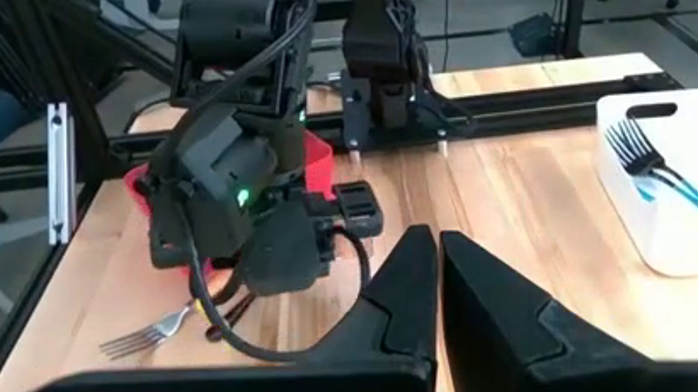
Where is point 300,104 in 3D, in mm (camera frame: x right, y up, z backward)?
(-32, 62, -371)

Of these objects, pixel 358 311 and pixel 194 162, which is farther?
pixel 194 162

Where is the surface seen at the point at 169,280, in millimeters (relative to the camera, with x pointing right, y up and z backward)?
(-170, -79, -549)

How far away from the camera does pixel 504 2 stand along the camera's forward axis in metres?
3.322

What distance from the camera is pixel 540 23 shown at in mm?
2831

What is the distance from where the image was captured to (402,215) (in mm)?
583

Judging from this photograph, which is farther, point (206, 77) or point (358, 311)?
point (206, 77)

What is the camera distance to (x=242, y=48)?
333 millimetres

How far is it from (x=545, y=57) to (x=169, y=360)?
104.54 inches

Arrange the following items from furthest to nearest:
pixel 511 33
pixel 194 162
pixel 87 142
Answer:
1. pixel 511 33
2. pixel 87 142
3. pixel 194 162

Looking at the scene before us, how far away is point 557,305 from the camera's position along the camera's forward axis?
7.2cm

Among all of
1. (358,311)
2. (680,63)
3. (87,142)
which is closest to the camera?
(358,311)

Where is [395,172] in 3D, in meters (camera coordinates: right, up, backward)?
(0.056, 0.028, -0.644)

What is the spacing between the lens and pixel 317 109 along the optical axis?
30.55 inches

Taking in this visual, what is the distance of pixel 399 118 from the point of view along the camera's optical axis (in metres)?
0.672

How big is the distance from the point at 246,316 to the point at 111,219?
23.1cm

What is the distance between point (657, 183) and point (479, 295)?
556 mm

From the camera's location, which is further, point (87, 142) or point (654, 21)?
point (654, 21)

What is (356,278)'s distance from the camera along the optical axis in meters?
0.523

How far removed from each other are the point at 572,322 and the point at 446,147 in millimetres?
618

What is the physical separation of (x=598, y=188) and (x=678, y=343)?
7.88 inches

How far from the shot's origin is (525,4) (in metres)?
3.262

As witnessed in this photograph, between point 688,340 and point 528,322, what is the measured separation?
17.54 inches
